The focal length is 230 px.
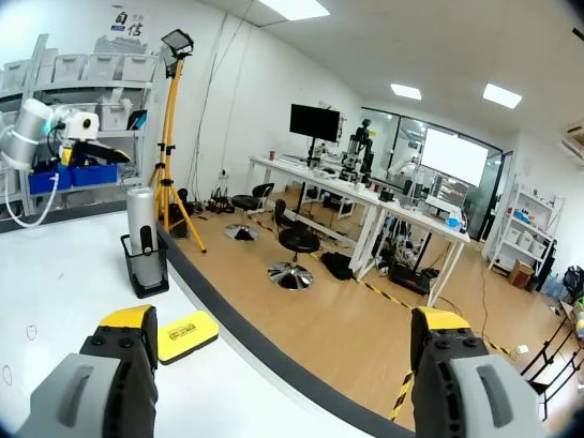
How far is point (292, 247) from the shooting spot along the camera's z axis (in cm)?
154.3

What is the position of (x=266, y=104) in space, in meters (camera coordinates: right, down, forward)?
(-0.375, -1.709, 3.052)

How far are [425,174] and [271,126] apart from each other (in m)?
2.347

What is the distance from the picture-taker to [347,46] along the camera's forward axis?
260.6 centimetres

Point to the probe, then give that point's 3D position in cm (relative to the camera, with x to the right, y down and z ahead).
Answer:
(141,232), at (-25.4, 2.5, 32.3)

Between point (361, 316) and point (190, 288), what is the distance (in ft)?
4.707

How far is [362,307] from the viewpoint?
1.591 metres

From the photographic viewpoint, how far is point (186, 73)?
197.9cm

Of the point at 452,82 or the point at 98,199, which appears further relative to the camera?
the point at 452,82

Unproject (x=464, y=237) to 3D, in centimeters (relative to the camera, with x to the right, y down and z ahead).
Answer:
(129.2, 14.5, 132.5)

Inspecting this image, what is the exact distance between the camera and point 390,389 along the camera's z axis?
0.911 m

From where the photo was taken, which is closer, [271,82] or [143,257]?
[143,257]

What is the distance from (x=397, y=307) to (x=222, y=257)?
1.547m

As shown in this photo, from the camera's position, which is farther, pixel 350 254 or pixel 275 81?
pixel 275 81

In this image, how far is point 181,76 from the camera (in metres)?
1.950

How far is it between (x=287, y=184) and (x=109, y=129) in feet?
10.723

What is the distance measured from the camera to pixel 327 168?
8.777 feet

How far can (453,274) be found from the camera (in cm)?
238.8
